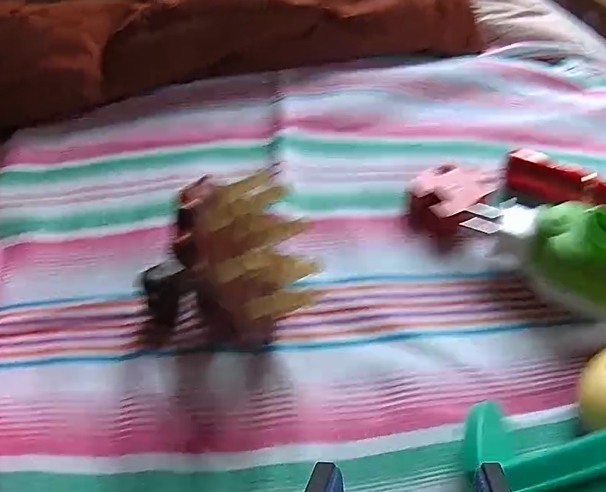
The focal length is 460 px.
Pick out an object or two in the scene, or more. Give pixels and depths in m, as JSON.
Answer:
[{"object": "striped bed", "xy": [342, 399], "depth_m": 0.158}]

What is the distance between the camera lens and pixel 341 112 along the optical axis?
11.15 inches

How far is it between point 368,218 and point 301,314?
6.6cm

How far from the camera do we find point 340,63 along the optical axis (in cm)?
33.5

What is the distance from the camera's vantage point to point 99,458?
0.140 meters

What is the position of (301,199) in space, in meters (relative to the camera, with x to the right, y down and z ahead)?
(-0.001, -0.023, 0.230)

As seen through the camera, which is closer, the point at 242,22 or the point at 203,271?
the point at 203,271

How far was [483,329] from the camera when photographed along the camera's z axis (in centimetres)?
18.0

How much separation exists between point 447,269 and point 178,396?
12.9 cm

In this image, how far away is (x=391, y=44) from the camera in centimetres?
34.3

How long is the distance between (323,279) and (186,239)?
0.242ft

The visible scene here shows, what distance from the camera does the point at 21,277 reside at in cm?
19.8

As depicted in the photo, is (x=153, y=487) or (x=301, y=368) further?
(x=301, y=368)

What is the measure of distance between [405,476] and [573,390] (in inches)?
3.28

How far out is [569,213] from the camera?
183 millimetres

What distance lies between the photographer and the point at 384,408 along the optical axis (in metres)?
0.155

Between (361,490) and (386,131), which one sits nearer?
(361,490)

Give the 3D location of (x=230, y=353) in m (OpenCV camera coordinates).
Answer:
(-0.029, 0.040, 0.170)
